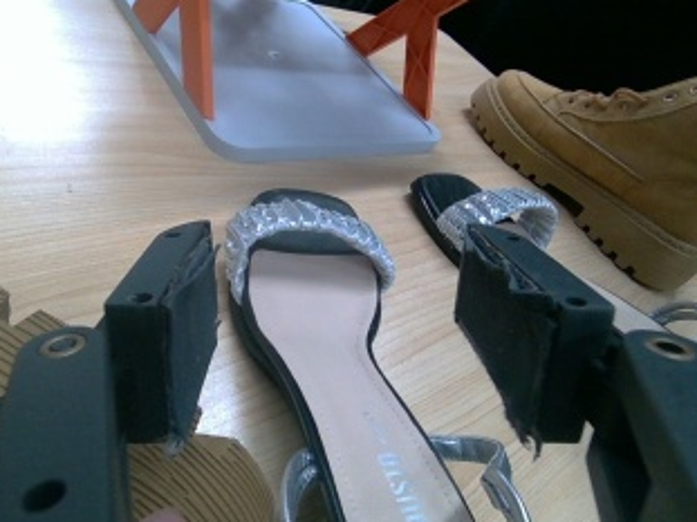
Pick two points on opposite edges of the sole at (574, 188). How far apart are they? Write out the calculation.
True size ≈ 26.1 cm
Edge pixels: (473, 110), (688, 278)
Size in pixels = √((688 - 473)² + (278 - 110)²) = 273 px
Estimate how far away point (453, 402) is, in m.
0.265
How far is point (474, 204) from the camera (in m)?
0.341
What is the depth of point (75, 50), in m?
0.339
